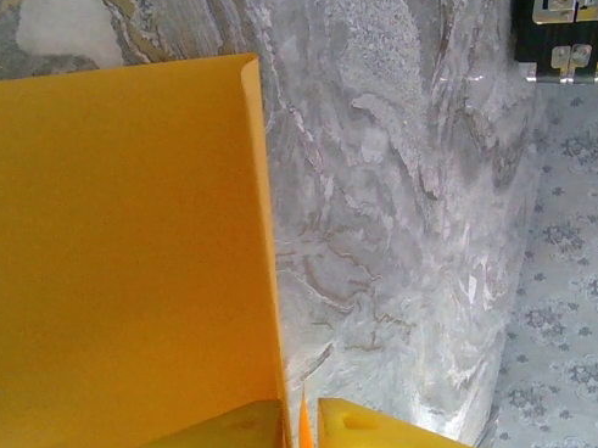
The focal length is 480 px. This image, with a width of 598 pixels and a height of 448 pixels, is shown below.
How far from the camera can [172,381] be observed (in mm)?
113

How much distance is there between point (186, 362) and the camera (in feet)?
0.38

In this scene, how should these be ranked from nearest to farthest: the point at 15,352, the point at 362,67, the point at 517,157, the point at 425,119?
the point at 15,352 → the point at 362,67 → the point at 425,119 → the point at 517,157

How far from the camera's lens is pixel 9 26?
0.08m

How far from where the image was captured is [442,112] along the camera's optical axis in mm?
261

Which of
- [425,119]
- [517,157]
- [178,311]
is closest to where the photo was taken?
[178,311]

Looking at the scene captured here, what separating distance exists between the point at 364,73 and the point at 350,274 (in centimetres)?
8.1

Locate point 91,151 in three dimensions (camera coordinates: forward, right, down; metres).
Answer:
(0.089, -0.039, -0.014)

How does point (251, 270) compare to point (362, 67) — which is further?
point (362, 67)

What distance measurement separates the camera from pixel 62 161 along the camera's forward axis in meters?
0.09

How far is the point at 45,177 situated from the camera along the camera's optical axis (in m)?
0.08

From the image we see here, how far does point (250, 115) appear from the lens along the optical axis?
11.9 cm

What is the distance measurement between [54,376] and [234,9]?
0.10 meters

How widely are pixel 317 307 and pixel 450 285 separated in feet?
0.59

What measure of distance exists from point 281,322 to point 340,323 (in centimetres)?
4.6

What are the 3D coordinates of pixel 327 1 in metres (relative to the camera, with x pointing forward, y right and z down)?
(0.156, 0.009, -0.071)

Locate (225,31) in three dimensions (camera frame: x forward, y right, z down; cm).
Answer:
(12.3, -1.9, -4.9)

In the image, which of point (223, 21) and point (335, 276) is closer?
point (223, 21)

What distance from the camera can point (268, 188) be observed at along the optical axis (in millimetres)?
146

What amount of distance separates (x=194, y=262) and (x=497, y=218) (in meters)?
0.37

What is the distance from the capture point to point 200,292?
11.4 cm

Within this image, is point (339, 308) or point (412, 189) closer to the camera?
point (339, 308)

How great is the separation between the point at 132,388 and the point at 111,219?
0.130ft
